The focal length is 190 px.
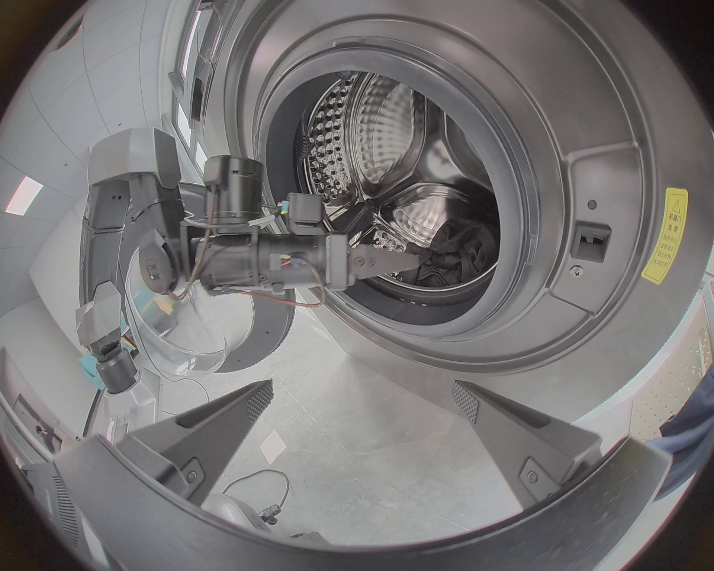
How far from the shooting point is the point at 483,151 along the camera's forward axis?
7.5 centimetres

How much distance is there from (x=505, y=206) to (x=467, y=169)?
290mm

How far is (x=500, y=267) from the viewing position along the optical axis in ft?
0.37

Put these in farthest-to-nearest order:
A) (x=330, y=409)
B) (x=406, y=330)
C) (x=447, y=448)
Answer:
(x=330, y=409) → (x=447, y=448) → (x=406, y=330)

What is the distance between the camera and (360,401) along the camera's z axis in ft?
1.66

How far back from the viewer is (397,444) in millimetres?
381

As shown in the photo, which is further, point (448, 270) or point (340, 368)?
point (340, 368)

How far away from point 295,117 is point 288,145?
0.138ft

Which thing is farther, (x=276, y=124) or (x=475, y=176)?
(x=475, y=176)

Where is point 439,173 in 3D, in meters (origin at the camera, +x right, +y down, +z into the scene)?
(0.164, -0.222, 0.334)

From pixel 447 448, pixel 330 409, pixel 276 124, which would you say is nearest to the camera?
pixel 276 124

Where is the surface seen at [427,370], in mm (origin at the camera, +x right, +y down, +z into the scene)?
(116, 143, 295)

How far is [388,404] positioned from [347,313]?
299 mm

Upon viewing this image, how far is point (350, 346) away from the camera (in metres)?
0.52

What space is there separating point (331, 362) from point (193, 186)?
0.63 m

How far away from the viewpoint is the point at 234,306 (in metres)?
0.32

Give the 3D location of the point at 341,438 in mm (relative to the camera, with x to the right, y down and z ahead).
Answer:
(-43, 414, 437)

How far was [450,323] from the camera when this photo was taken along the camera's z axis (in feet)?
0.63

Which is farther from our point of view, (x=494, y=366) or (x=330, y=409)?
(x=330, y=409)

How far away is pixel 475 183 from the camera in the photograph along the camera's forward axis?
0.30 meters

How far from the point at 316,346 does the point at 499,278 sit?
724mm

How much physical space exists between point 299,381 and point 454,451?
53.2 centimetres

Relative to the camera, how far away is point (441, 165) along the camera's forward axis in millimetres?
319
